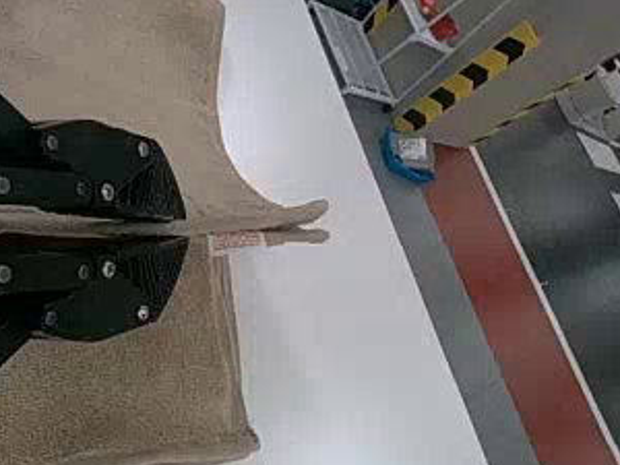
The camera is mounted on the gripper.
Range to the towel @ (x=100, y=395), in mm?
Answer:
267 mm
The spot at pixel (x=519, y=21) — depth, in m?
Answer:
1.909 m
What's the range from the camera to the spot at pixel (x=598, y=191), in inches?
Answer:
201.8 in
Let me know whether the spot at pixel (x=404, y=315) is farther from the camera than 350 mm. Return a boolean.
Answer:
true
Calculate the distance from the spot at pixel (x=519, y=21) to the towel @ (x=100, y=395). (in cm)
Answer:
220.3 cm
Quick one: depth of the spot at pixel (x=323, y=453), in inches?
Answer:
13.6 in
